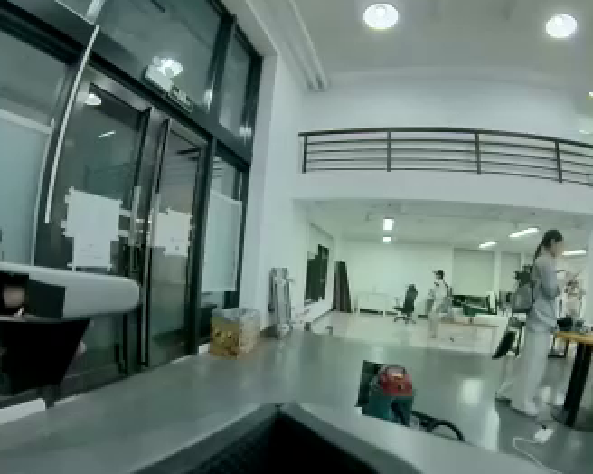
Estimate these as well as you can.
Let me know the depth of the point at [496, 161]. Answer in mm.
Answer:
About 4173 millimetres.
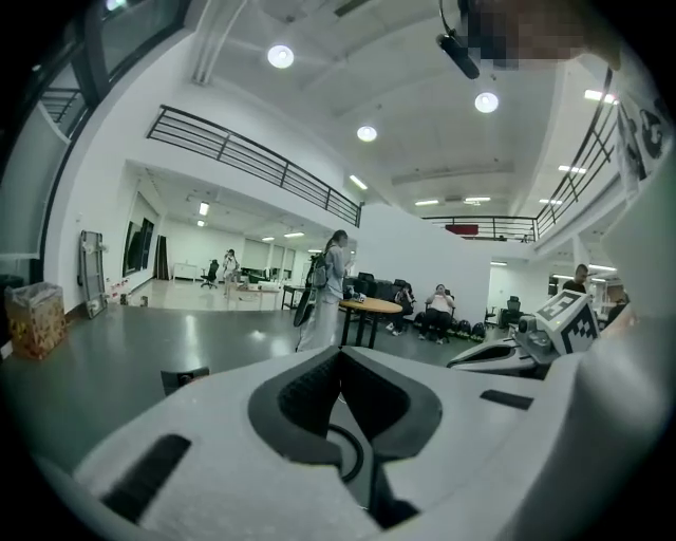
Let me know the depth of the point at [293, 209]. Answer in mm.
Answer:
About 3687 millimetres.
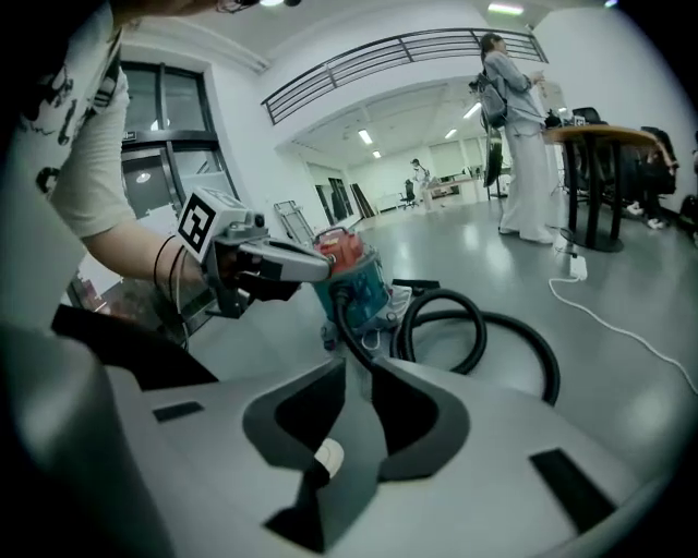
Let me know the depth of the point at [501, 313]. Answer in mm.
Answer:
About 543 millimetres.
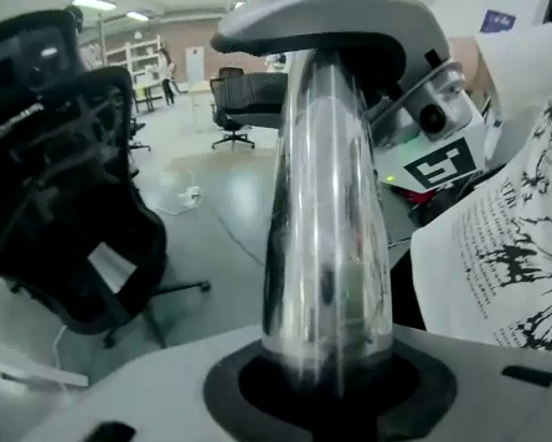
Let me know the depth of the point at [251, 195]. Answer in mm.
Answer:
About 1717 millimetres.
